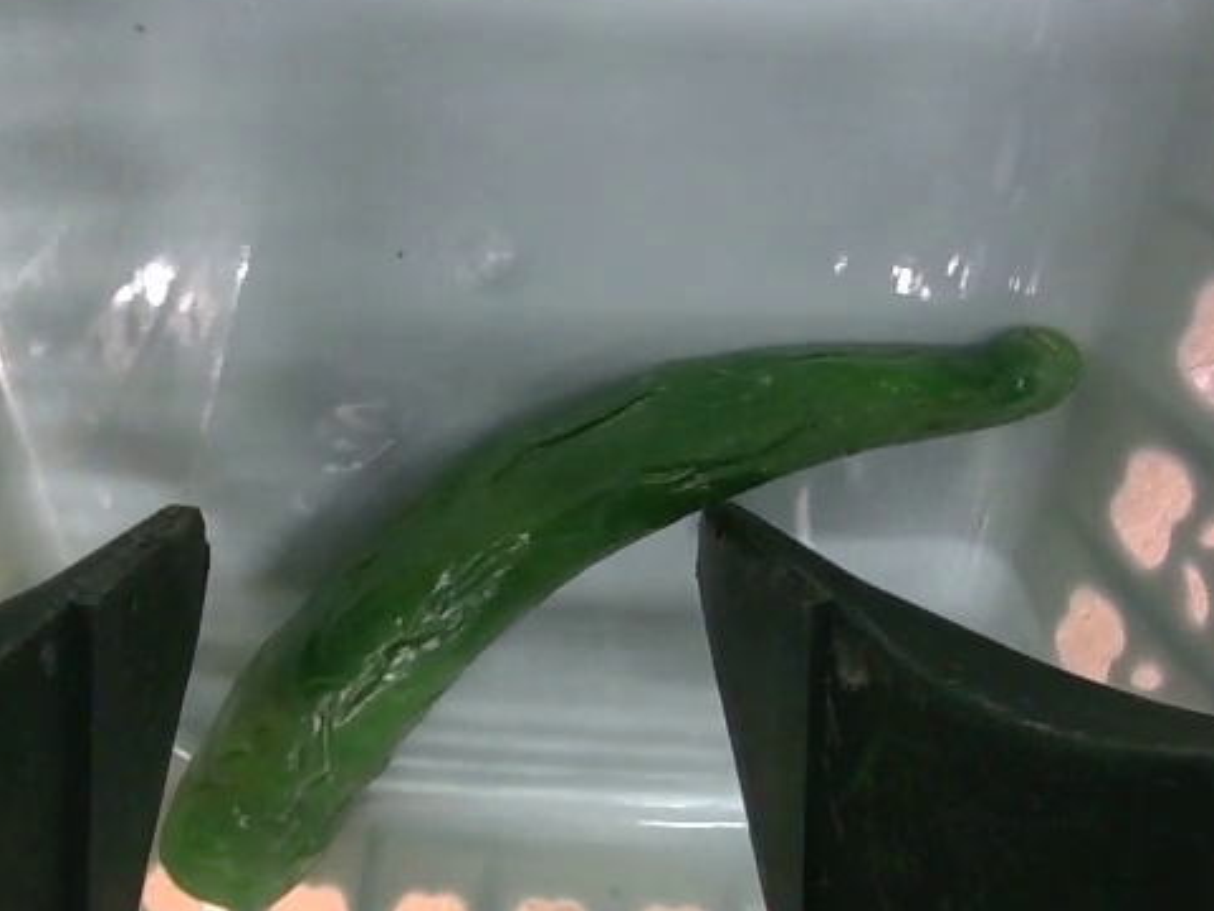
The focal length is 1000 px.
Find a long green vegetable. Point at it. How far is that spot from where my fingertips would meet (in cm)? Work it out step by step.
Where the fingertips would meet: pixel (451, 526), depth ≈ 15.0 cm
Long green vegetable: pixel (618, 461), depth ≈ 12.9 cm
Forward = object depth - fingertip depth = 12.9 - 15.0 = -2.1 cm
Right of the fingertips ≈ 2.2 cm
Down from the fingertips ≈ -1.0 cm
Distance = √(forward² + right² + down²) = √((-2.1)² + 2.2² + (-1.0)²) = 3.2 cm
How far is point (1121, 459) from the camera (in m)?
0.122
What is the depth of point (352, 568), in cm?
14.5
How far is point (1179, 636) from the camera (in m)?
0.114
